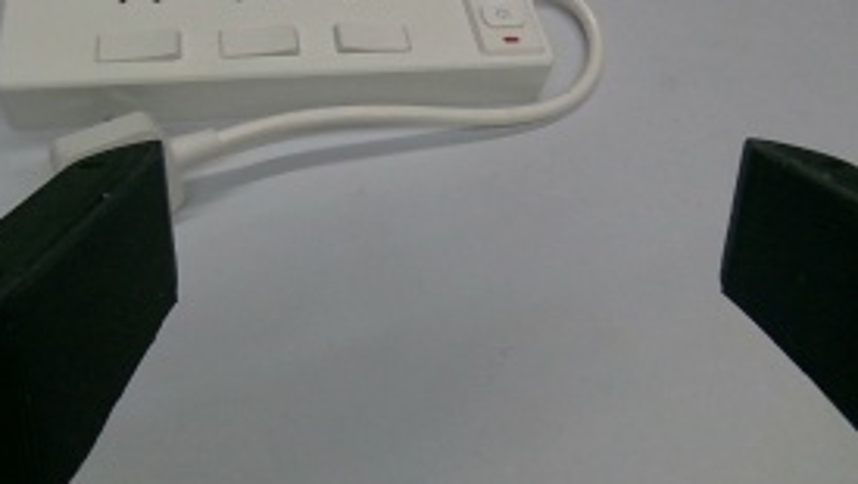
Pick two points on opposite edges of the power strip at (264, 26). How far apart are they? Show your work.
True span ≈ 20.7 cm
Edge pixels: (4, 26), (538, 26)
Apparent span = 538 - 4 = 534 px
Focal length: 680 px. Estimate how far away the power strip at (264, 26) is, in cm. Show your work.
Distance = focal length × true span / apparent span = 680 × 20.7 / 534 = 26.4 cm
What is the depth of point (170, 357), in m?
0.22
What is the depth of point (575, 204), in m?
0.28
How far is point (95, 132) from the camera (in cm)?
21.9
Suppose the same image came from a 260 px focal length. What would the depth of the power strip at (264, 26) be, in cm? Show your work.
Distance = focal length × true span / apparent span = 260 × 20.7 / 534 = 10.1 cm
